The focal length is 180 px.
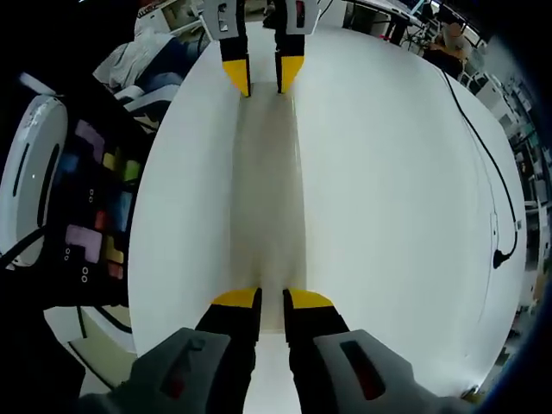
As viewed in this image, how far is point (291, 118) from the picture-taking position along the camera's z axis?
0.148 metres

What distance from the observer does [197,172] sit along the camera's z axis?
0.174 m

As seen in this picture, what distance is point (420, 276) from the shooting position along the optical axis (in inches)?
5.50

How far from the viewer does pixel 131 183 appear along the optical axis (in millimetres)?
212

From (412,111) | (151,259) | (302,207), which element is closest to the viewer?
(302,207)

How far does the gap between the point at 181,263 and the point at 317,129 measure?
0.196m

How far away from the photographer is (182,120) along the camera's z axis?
19.2 cm

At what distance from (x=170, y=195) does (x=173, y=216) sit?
0.023m

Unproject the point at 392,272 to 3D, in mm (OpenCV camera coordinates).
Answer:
(119, 64, 144)

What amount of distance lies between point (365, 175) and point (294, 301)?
0.141 metres

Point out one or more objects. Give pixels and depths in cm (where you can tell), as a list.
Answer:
- long case [268, 190]: 13.5 cm
- black cable [491, 156]

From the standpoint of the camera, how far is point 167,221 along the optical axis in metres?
0.164

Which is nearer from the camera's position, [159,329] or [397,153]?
[159,329]

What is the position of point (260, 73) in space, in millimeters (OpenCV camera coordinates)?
(-18, -188, 205)

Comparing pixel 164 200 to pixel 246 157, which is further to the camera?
pixel 164 200

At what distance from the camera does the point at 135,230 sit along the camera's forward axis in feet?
0.535

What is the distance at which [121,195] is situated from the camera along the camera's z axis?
197 mm

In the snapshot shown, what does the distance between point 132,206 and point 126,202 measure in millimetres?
12
